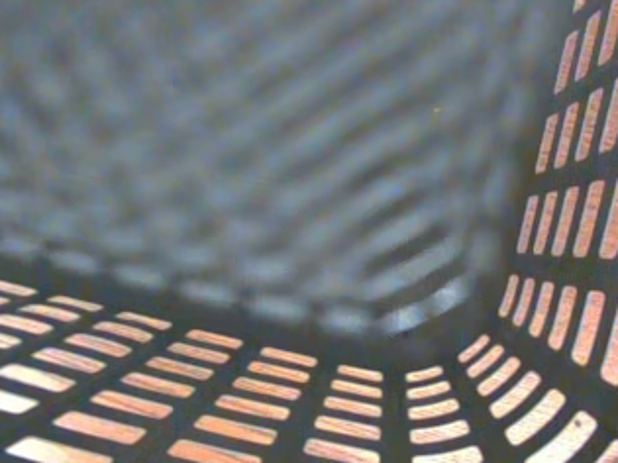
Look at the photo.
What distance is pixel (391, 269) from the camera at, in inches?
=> 12.2 in
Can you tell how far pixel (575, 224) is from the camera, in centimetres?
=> 22.4 cm
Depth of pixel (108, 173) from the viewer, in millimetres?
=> 332 mm
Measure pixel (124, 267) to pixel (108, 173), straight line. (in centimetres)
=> 5.0 cm
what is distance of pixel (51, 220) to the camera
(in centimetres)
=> 33.5 cm
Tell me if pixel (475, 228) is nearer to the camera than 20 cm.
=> No
